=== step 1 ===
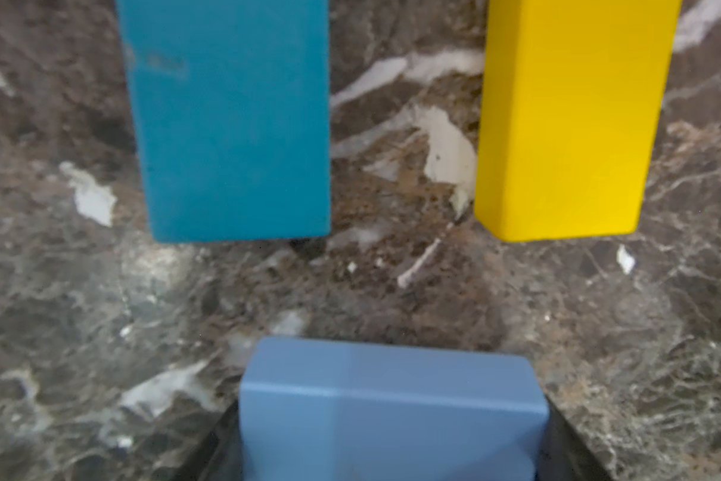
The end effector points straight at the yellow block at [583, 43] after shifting 1.3 inches right and 3.1 inches up.
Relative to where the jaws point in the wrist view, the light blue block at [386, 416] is 0.6 inches up.
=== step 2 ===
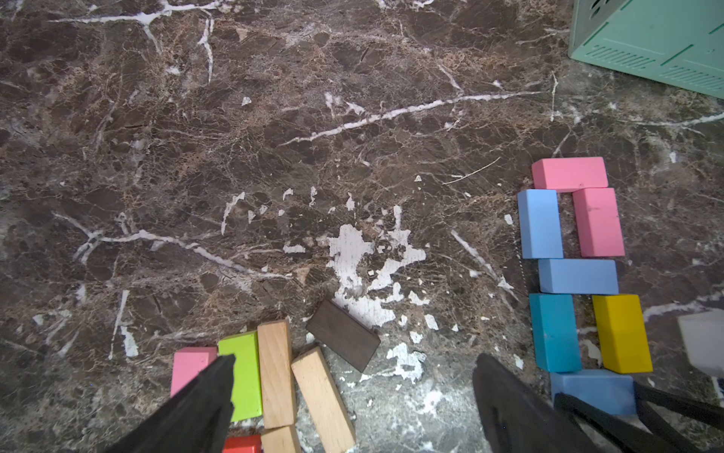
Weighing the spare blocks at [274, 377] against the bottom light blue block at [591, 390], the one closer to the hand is the spare blocks.
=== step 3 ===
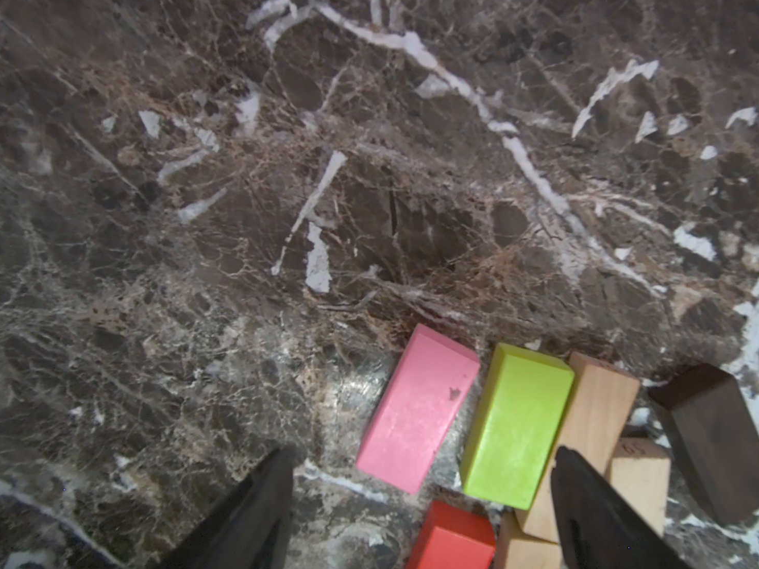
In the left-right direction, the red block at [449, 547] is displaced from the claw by 0.4 inches right.
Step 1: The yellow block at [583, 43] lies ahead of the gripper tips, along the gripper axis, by 0.4 inches.
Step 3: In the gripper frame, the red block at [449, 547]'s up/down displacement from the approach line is 3.1 inches down.
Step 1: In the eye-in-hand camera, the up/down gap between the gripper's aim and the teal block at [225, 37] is 3.1 inches up.
